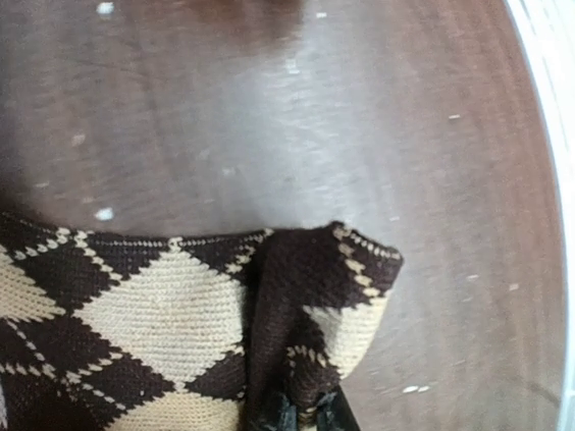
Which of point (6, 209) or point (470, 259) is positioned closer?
point (6, 209)

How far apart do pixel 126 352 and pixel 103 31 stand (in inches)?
3.58

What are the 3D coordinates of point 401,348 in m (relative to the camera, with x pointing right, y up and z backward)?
(0.041, -0.049, -0.115)

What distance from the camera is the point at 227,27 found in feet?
0.303

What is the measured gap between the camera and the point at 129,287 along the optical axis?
83mm

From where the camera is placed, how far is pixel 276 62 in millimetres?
97

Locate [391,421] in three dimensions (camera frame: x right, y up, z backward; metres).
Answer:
(0.041, -0.082, -0.116)

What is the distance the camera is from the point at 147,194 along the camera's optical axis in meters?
0.088

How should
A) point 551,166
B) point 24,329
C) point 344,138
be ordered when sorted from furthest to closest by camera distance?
point 551,166 > point 344,138 > point 24,329

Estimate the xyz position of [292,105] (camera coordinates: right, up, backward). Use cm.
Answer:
(0.1, 3.3, -9.9)

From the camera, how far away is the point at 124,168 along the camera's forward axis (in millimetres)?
85

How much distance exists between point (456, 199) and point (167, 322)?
0.356 feet

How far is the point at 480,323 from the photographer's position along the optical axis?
12.9 cm

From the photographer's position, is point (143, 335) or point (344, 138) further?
point (344, 138)

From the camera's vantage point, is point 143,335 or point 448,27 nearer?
point 143,335

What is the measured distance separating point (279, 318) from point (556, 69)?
20.6cm

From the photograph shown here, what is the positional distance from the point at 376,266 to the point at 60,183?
0.274 feet

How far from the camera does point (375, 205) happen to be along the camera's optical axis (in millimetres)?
109

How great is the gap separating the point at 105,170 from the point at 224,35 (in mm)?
52

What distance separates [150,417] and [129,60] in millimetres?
101

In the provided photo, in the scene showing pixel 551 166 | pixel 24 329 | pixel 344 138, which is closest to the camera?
pixel 24 329

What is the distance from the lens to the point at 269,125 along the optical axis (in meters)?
0.098

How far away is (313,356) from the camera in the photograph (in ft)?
0.249
